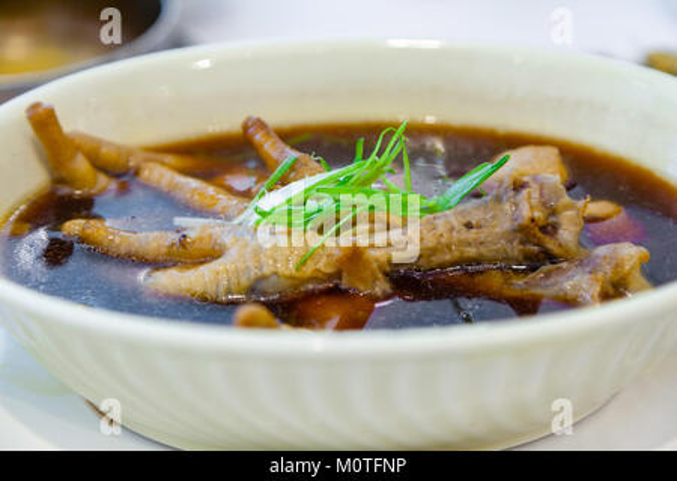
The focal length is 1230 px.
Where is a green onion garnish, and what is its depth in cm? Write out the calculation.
Position in the image: (354, 182)
Opposite edges: (236, 221), (507, 158)
Size in the image = sqrt((507 - 236)^2 + (221 - 158)^2) = 278 px
Actual size ≈ 7.0 cm
Distance = focal length * actual size / size in the image = 1230 * 7.0 / 278 = 31.0 cm
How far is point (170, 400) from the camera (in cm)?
24.2
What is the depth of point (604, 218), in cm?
32.8
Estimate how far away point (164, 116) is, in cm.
38.0
